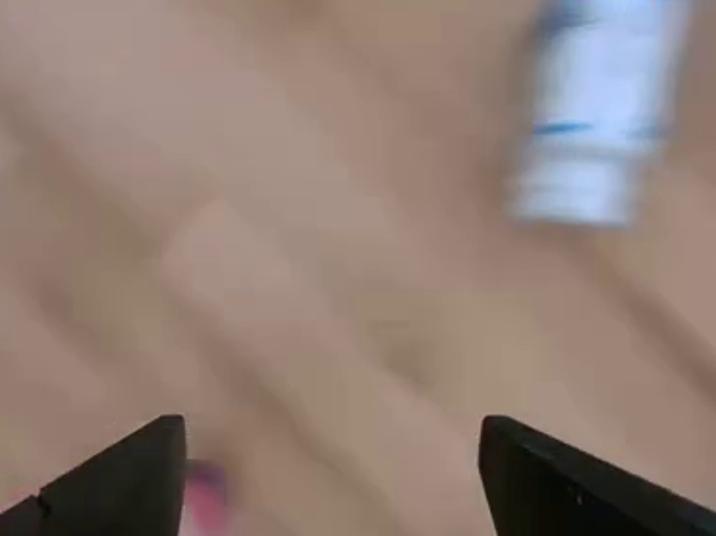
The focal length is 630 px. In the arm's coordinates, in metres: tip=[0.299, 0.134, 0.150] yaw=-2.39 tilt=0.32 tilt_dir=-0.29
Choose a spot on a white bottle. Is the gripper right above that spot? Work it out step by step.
White bottle: pixel (595, 93)
Spot straight below the gripper: (366, 344)
Error right in the image ≈ 0.073 m
Error up in the image ≈ 0.089 m
Image right, in the arm's axes = (cos(yaw), sin(yaw)) = (cos(-2.39), sin(-2.39)) = (-0.731, -0.683)
Image up, in the arm's axes = (-sin(yaw), cos(yaw)) = (0.683, -0.731)
Move = error right * image right + error up * image up = 0.073 * (-0.731, -0.683) + 0.089 * (0.683, -0.731) = (0.007, -0.115) m
New position = tip + move = (0.299, 0.134) + (0.007, -0.115) = (0.306, 0.019) m
Distance to move = sqrt(0.007^2 + (-0.115)^2) = 0.115 m
Lined up (within 0.02 m)? 0.115 >= 0.02, so no
